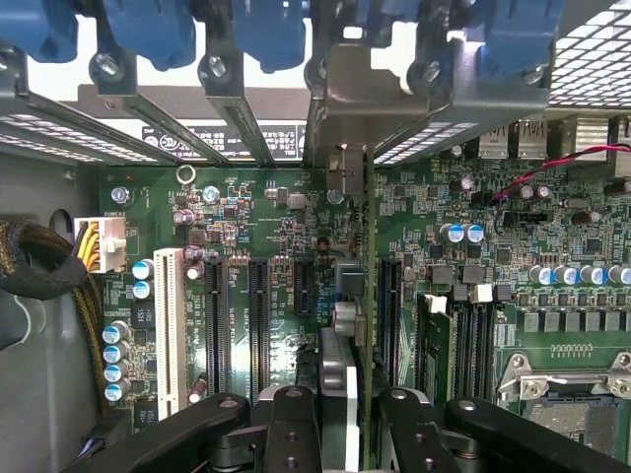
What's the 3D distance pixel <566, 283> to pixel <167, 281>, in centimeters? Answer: ~19.2 cm
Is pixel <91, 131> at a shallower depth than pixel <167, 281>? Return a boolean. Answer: True
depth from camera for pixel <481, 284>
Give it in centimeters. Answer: ~17.4 cm
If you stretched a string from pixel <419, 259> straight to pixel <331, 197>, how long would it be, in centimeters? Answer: ~5.2 cm
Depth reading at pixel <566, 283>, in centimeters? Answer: ~19.2 cm
